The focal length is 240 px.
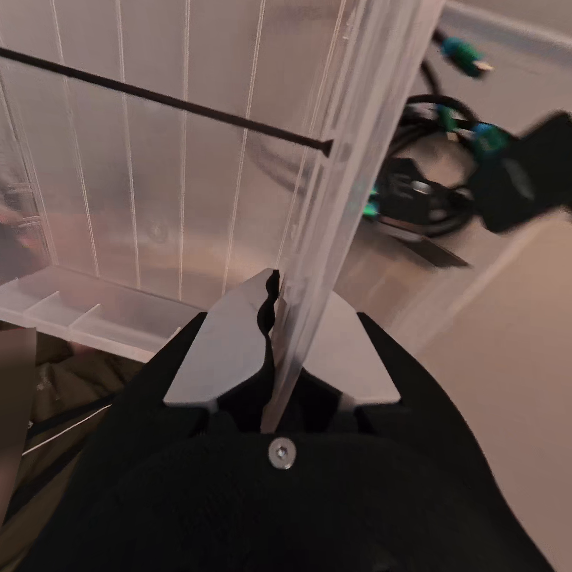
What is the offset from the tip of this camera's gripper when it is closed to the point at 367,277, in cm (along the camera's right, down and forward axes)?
(10.2, -0.4, 15.4)

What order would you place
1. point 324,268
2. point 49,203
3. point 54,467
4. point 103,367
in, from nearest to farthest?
point 324,268
point 49,203
point 54,467
point 103,367

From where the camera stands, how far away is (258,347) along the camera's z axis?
80 mm

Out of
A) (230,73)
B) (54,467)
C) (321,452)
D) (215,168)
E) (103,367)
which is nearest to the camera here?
(321,452)

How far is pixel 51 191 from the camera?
0.518ft

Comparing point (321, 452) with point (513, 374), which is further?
point (513, 374)

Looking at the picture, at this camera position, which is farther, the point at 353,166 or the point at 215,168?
the point at 215,168

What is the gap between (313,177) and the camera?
0.442 ft

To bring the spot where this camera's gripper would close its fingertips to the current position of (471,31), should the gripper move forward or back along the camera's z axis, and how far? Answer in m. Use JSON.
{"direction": "forward", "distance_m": 0.116}

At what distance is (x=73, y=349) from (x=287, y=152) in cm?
52.6

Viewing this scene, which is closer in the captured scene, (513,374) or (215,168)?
(215,168)

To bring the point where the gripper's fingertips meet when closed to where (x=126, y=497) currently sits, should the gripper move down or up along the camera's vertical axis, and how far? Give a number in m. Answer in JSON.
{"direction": "down", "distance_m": 0.046}

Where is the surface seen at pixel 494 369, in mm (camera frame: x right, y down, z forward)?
(219, 88, 252)

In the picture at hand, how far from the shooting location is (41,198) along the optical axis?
0.528 ft

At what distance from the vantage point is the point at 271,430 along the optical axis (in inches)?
3.80

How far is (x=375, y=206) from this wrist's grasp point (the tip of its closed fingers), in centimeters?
11.3

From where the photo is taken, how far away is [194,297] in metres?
0.182

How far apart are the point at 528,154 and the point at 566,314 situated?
17.2 centimetres

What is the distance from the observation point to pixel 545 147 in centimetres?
15.7

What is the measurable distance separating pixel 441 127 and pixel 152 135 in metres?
0.282

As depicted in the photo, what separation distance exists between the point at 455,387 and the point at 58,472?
0.506 meters

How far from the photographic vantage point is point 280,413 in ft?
0.301

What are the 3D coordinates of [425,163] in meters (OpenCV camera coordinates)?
(0.161, -0.141, 0.276)

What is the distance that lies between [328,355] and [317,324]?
11 millimetres

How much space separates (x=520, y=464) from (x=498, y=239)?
23.0 cm

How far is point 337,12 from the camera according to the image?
99mm

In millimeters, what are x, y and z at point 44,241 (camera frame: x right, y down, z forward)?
(-176, -32, 175)
